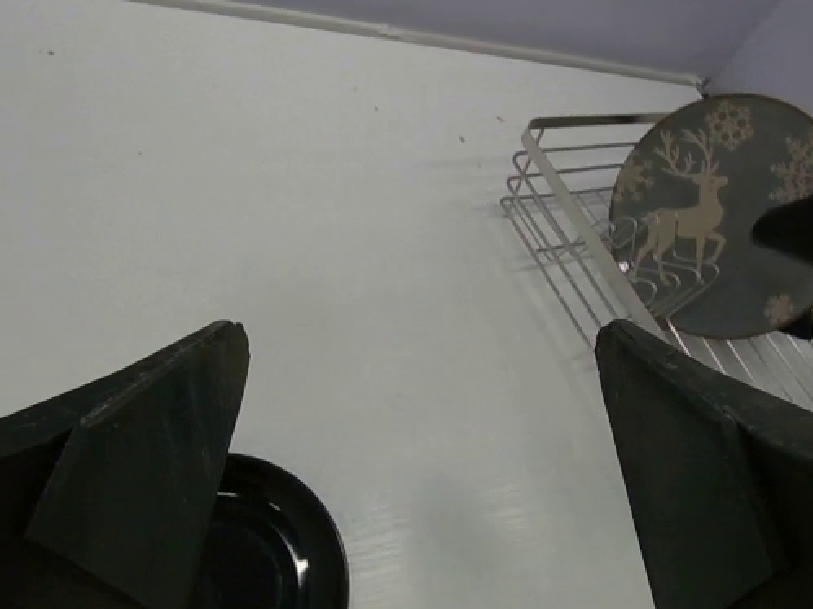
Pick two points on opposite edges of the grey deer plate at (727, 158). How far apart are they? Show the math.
Physical size ≈ 20.8 cm
Edges: (708, 335), (744, 95)
Size in pixels = √((744 − 708)² + (335 − 95)²) = 243 px
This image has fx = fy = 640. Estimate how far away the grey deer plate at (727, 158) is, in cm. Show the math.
Depth = focal length × physical size / size in pixels = 640 × 20.8 / 243 = 54.8 cm
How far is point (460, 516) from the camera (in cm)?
42.1
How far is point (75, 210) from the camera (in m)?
0.452
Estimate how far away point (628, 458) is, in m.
0.130
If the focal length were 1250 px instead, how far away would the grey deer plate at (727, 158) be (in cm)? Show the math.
Depth = focal length × physical size / size in pixels = 1250 × 20.8 / 243 = 107.0 cm
